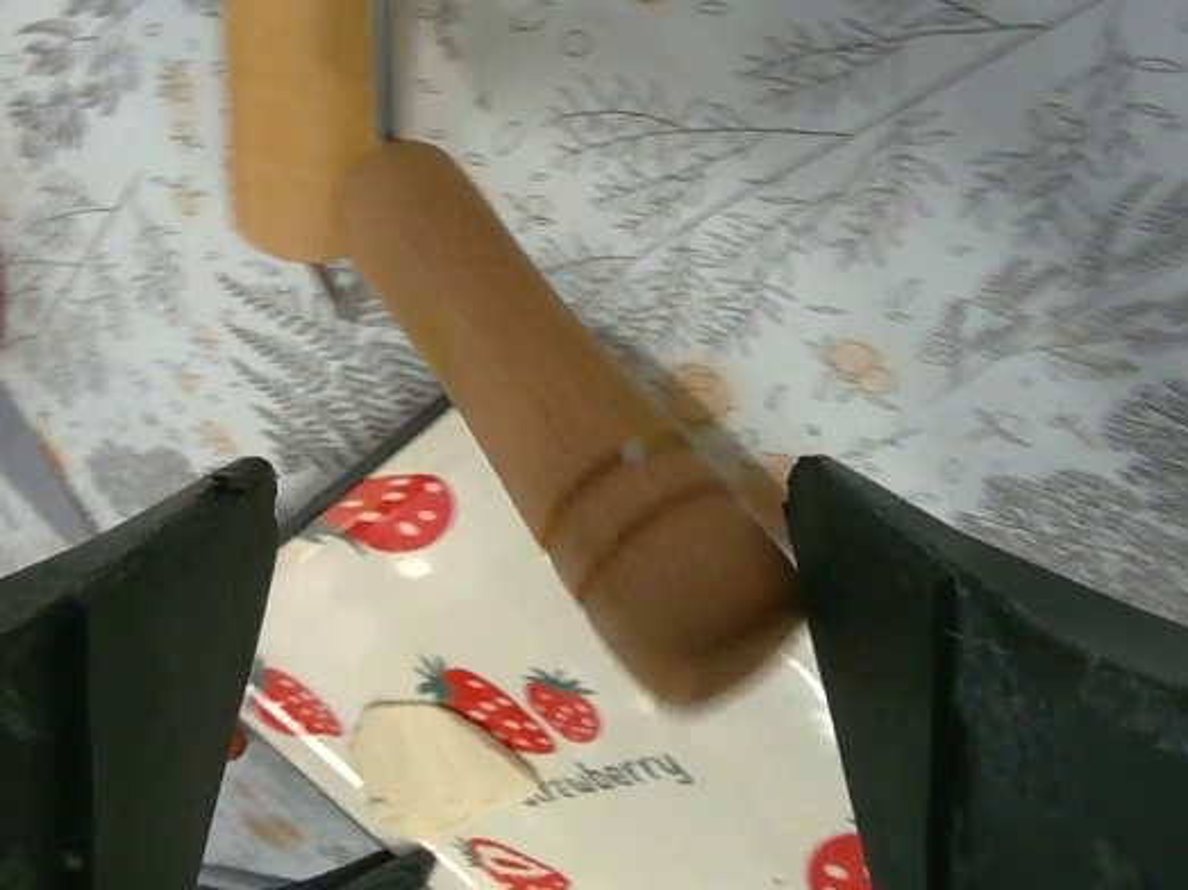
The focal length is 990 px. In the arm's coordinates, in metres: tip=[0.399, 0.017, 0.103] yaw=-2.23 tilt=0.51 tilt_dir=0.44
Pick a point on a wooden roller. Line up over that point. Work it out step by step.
Wooden roller: at (678, 573)
Going straight down, the gripper lands at: (550, 449)
Offset right in the image: about 0.026 m
Offset up in the image: about -0.004 m
Image right, in the arm's axes = (cos(yaw), sin(yaw)) = (cos(-2.23), sin(-2.23)) = (-0.612, -0.790)
Image up, in the arm's axes = (-sin(yaw), cos(yaw)) = (0.790, -0.612)
Move = offset right * image right + offset up * image up = 0.026 * (-0.612, -0.790) + (-0.004) * (0.790, -0.612) = (-0.019, -0.018) m
Goal = tip + move = (0.399, 0.017) + (-0.019, -0.018) = (0.380, -0.001) m
Distance to move = sqrt((-0.019)^2 + (-0.018)^2) = 0.026 m
Lined up to begin with (within 0.02 m)? 0.026 >= 0.02, so no
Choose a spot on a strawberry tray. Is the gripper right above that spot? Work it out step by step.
Strawberry tray: at (423, 611)
Going straight down, the gripper lands at: (550, 449)
Offset right in the image: about -0.104 m
Offset up in the image: about -0.208 m
Image right, in the arm's axes = (cos(yaw), sin(yaw)) = (cos(-2.23), sin(-2.23)) = (-0.612, -0.790)
Image up, in the arm's axes = (-sin(yaw), cos(yaw)) = (0.790, -0.612)
Move = offset right * image right + offset up * image up = -0.104 * (-0.612, -0.790) + (-0.208) * (0.790, -0.612) = (-0.101, 0.209) m
Goal = tip + move = (0.399, 0.017) + (-0.101, 0.209) = (0.298, 0.226) m
Distance to move = sqrt((-0.101)^2 + 0.209^2) = 0.232 m
Lined up (within 0.02 m)? 0.232 >= 0.02, so no
